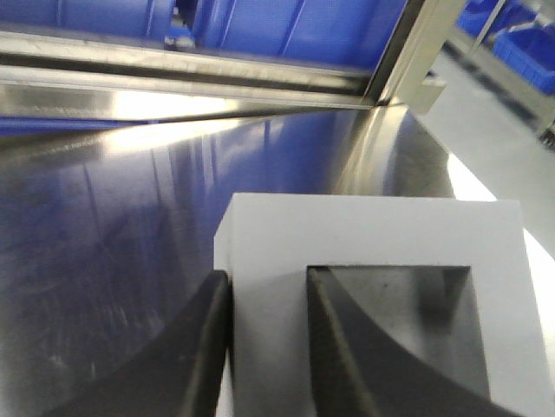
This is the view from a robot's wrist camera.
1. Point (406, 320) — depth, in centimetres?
about 12.7 cm
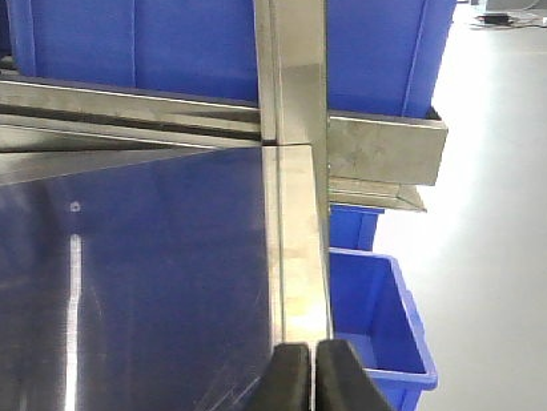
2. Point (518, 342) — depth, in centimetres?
about 155.8 cm
